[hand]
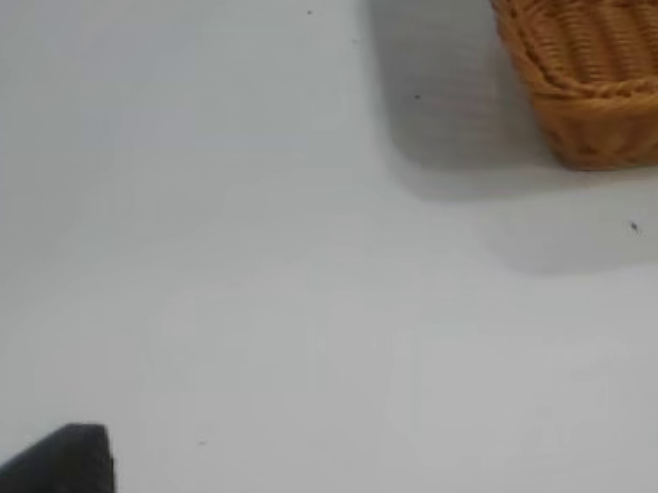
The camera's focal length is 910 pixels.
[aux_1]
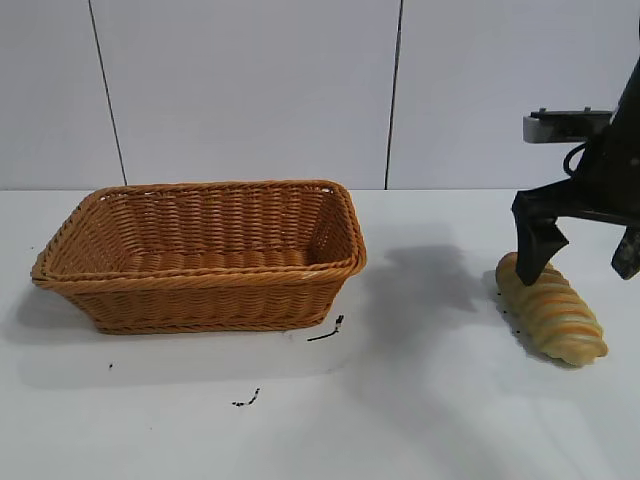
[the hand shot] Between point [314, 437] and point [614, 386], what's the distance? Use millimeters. A string stretched from point [314, 437] to point [614, 386] would measure 124 millimetres.
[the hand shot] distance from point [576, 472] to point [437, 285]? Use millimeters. distance from point [576, 472] to point [437, 285] is roughly 105 millimetres
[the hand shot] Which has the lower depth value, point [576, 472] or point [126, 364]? Of point [576, 472] and point [126, 364], the camera is closer to point [576, 472].
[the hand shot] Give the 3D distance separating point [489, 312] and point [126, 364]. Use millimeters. The actual distance between point [489, 312] and point [126, 364] is close to 156 millimetres.
